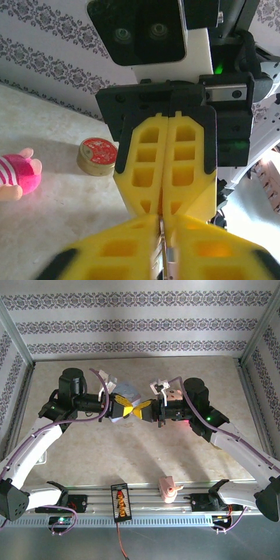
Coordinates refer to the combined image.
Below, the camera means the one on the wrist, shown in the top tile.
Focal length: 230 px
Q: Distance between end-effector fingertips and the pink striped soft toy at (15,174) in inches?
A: 15.5
